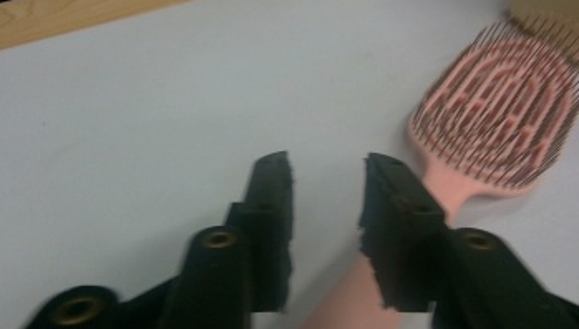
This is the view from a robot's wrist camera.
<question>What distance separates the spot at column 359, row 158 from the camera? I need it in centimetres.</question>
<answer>19.4 centimetres</answer>
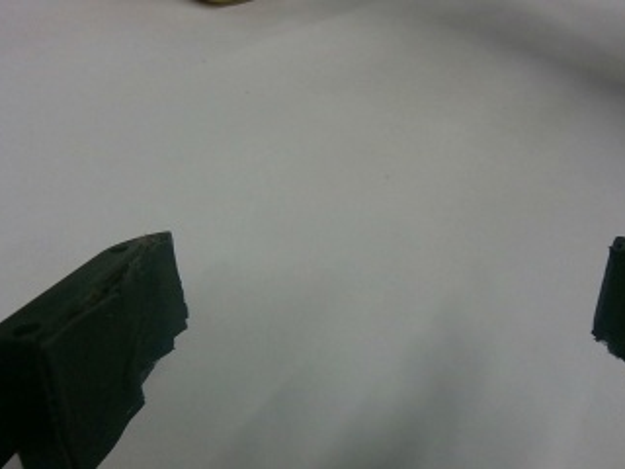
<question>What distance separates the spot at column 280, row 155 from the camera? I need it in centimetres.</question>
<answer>20.3 centimetres</answer>
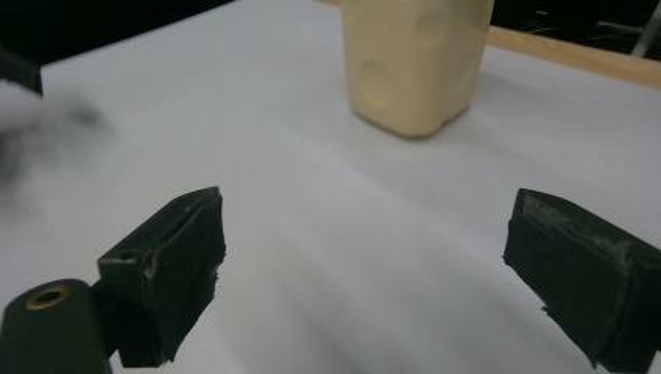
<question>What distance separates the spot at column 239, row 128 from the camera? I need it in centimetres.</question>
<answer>29.1 centimetres</answer>
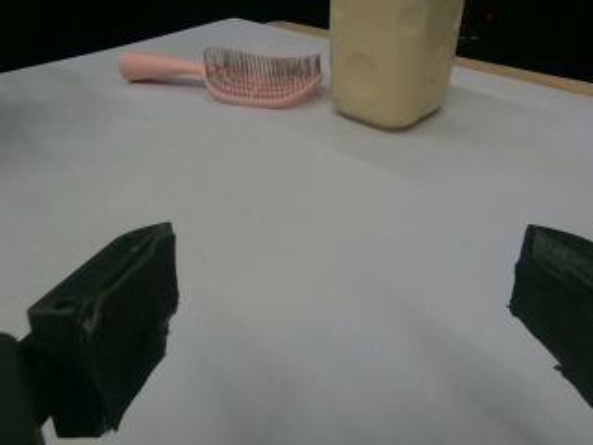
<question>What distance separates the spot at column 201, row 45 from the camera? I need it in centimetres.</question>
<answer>54.7 centimetres</answer>
